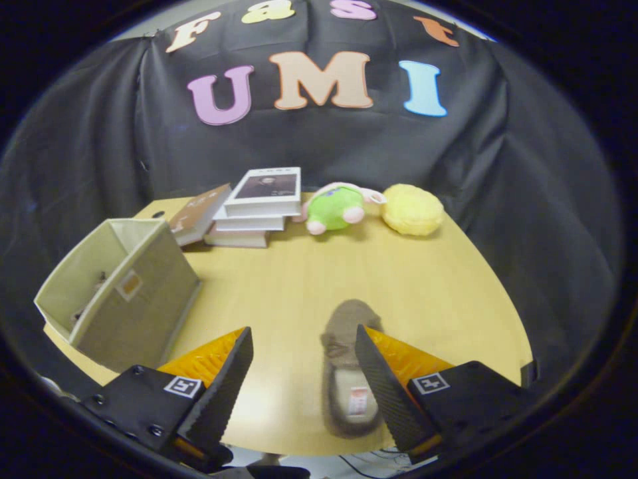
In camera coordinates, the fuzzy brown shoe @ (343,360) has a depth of 22.3 centimeters.
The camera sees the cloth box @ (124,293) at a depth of 18.7 centimeters.
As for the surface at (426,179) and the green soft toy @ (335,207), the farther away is the surface at (426,179).
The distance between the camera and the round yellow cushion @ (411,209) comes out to 49.6 centimeters.
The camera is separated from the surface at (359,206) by 47.4 centimeters.
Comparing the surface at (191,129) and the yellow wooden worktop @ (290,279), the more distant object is the surface at (191,129).
